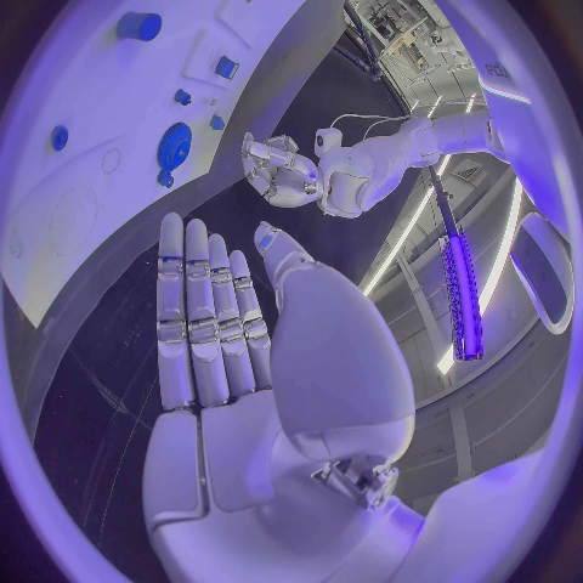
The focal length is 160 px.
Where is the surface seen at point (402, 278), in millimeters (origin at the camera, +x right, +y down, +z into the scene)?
(1759, -146, 2098)

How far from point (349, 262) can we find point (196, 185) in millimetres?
1129

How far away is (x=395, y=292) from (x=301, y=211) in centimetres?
203.0

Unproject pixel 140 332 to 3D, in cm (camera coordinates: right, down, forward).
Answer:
(-64.0, 14.6, 54.1)

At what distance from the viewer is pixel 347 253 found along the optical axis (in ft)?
3.816

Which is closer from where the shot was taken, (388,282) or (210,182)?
(210,182)

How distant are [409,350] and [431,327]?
0.571 meters

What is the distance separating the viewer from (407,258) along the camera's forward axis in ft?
7.022

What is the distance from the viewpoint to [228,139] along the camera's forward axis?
1.038 ft

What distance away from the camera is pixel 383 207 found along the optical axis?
0.974m

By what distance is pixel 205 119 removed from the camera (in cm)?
19.6

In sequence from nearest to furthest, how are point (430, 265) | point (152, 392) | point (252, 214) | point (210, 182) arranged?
point (210, 182) < point (152, 392) < point (252, 214) < point (430, 265)

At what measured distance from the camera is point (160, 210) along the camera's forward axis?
9.60 inches

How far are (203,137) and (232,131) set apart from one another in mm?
115

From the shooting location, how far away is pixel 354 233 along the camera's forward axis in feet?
3.566

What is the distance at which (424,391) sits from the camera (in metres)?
1.462

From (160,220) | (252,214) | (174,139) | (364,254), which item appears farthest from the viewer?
(364,254)

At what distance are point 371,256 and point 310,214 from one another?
561mm

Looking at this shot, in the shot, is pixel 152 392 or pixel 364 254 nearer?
pixel 152 392

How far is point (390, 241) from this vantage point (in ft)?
7.622

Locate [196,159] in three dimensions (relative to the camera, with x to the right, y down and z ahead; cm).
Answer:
(-17.6, -20.6, 25.2)

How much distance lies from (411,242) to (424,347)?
1.379 m
